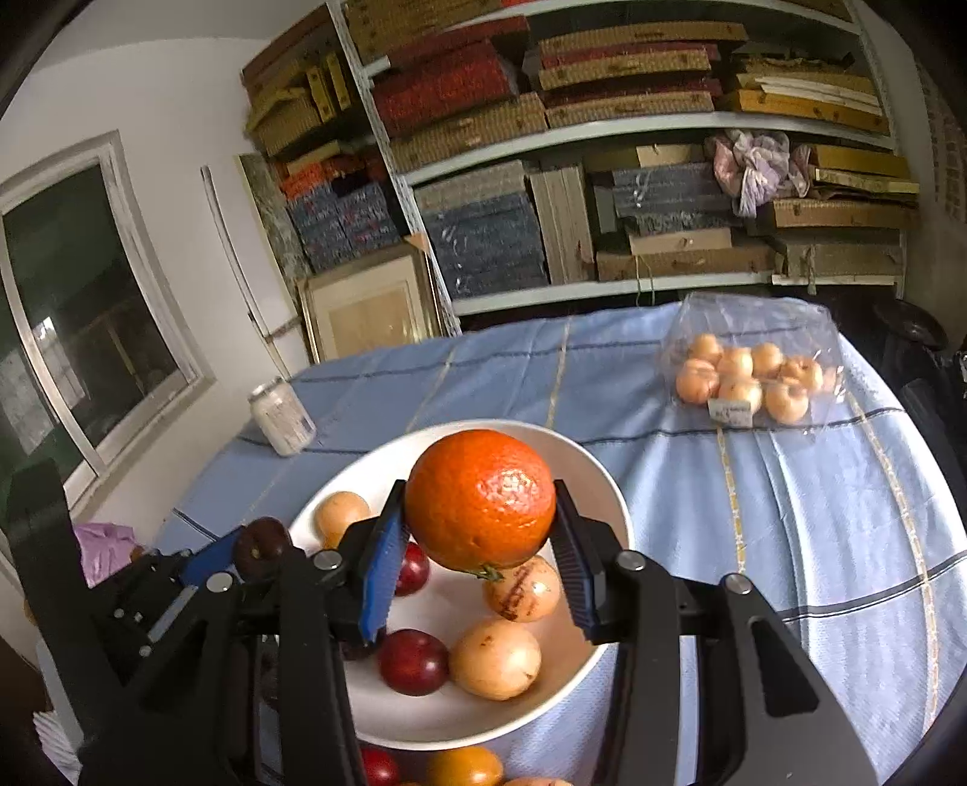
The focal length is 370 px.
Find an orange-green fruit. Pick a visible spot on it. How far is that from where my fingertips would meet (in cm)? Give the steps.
Where the fingertips would meet: at (480, 501), depth ≈ 12.9 cm
Orange-green fruit: at (478, 500), depth ≈ 9.3 cm
Forward = object depth - fingertip depth = 9.3 - 12.9 = -3.6 cm
Right of the fingertips ≈ -0.1 cm
Down from the fingertips ≈ -1.0 cm
Total distance = √(forward² + right² + down²) = √((-3.6)² + (-0.1)² + (-1.0)²) = 3.7 cm
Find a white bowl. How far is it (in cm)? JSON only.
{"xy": [582, 473], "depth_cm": 24.3}
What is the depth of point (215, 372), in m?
1.161
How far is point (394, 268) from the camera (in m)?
1.243
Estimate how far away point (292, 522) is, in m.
0.328
